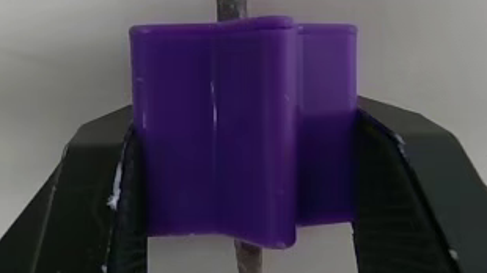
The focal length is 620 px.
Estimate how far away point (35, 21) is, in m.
0.103
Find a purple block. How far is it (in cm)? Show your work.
Location: (244, 102)
Endpoints: (243, 21), (243, 239)
Size in the image = 239 - 21 = 218 px
True size: about 2.9 cm
Depth = focal length * true size / size in the image = 620 * 2.9 / 218 = 8.2 cm
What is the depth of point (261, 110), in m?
0.079
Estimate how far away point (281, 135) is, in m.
0.078
